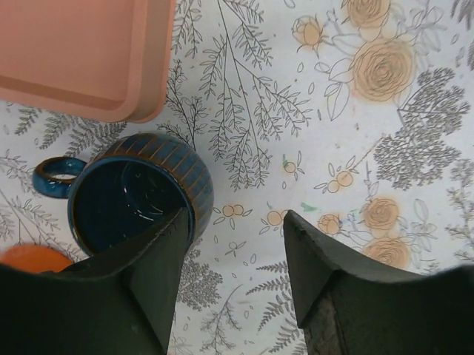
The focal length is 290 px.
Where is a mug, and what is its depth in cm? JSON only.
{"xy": [112, 195], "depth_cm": 19.6}
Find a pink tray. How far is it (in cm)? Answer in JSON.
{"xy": [84, 58], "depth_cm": 18.1}
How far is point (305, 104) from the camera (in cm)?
19.9
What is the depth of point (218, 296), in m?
0.255
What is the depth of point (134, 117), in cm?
18.1
